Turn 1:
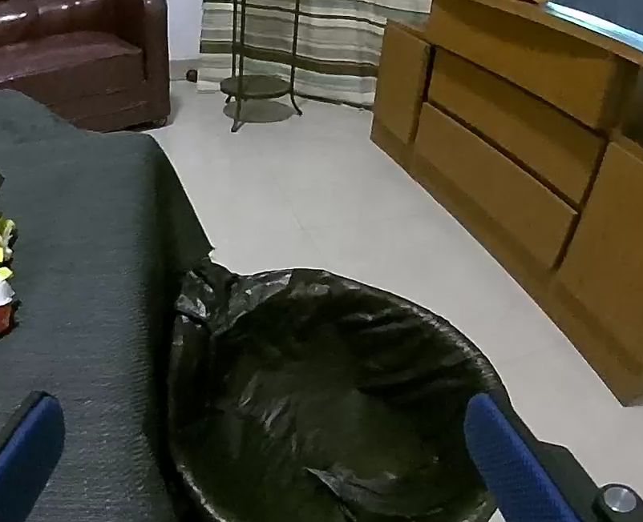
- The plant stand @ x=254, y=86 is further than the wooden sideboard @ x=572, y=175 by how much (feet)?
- 2.9 ft.
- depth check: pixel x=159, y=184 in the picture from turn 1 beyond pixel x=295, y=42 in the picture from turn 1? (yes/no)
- No.
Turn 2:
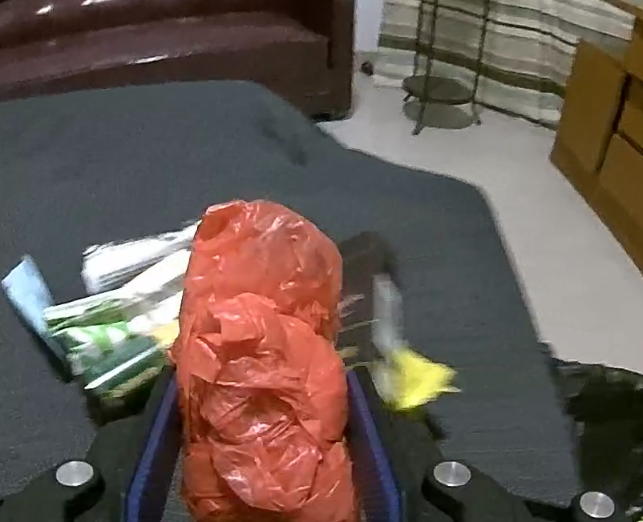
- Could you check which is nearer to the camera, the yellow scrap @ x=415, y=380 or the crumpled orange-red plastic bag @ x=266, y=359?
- The crumpled orange-red plastic bag.
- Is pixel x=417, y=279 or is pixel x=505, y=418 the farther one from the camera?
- Pixel x=417, y=279.
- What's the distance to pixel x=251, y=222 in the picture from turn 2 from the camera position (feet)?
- 0.4 ft.
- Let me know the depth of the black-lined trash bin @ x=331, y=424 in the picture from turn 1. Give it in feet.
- 1.3 ft.
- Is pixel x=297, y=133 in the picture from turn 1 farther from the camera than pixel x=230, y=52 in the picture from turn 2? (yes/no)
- Yes.
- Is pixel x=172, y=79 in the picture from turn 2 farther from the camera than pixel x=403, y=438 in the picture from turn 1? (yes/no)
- Yes.
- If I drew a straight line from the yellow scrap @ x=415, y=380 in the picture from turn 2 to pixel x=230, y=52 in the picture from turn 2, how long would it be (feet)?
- 5.2 ft.
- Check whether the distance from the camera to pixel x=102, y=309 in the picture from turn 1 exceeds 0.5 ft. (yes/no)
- Yes.
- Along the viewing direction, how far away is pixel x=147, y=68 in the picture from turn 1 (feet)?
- 5.4 ft.
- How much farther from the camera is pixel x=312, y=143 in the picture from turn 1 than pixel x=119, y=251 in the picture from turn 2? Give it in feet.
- 5.2 ft.
